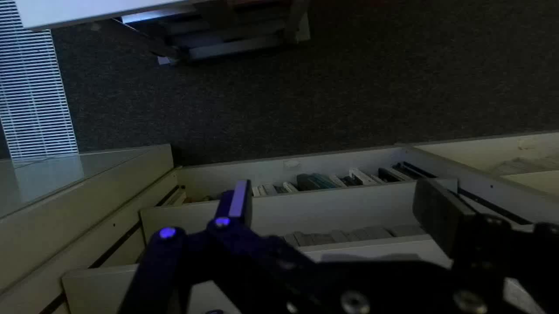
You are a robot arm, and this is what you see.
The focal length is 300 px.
Taking depth into account, pixel 87,100 and pixel 204,169 are 0.6 metres apart.
From the viewpoint of this photo, pixel 204,169 is 1.3 metres away.
The z-distance from the camera to pixel 392,137 is 1.3 metres.
From pixel 494,146 to pixel 314,19 it is 0.9 metres.
Measured from the camera, pixel 231,160 is 1.3 metres away.
The z-distance from the camera to pixel 219,107 is 1.3 metres.
The z-distance from the camera to pixel 87,100 is 1.3 metres.
Taking depth into account, pixel 392,137 and pixel 219,107 are 0.8 metres apart.
